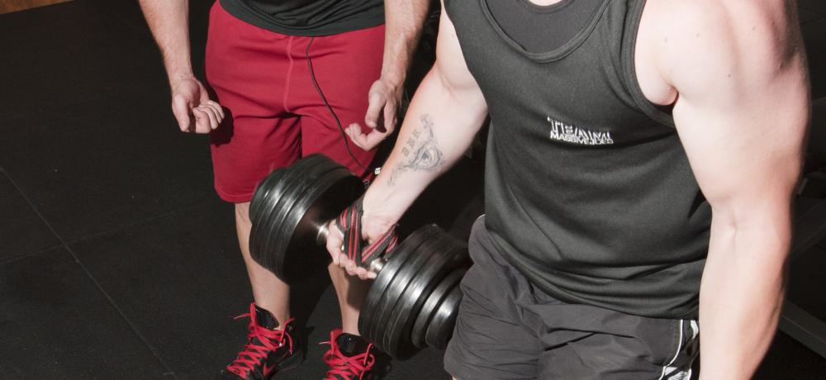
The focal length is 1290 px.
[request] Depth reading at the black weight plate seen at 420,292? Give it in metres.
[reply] Maybe 2.10 m.
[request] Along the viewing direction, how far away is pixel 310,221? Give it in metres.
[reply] Its depth is about 2.26 m.
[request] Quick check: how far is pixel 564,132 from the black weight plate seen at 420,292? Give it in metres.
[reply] I get 0.49 m.
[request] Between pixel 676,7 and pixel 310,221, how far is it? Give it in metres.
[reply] Roughly 0.91 m in a straight line.
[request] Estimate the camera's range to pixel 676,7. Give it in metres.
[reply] The depth is 1.55 m.
